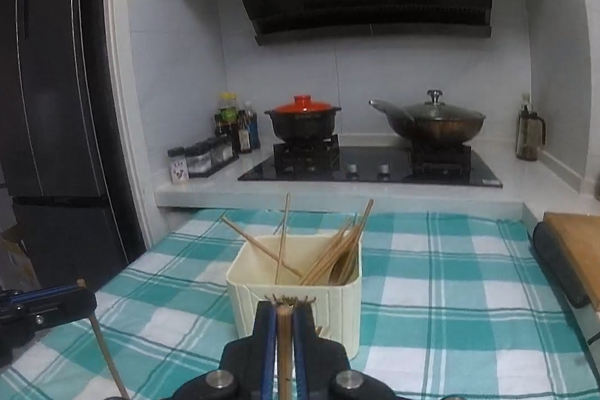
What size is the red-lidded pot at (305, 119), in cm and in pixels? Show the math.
True size ≈ 19.7 cm
Edges: (271, 118), (334, 117)
Size in the image = √((334 − 271)² + (118 − 117)²) = 63 px
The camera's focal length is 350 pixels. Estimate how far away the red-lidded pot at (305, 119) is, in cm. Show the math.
Distance = focal length × true size / size in the image = 350 × 19.7 / 63 = 109.4 cm
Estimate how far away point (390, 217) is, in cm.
77.2
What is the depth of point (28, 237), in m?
1.334
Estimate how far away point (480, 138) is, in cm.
112.9
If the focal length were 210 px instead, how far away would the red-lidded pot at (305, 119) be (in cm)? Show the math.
Distance = focal length × true size / size in the image = 210 × 19.7 / 63 = 65.7 cm
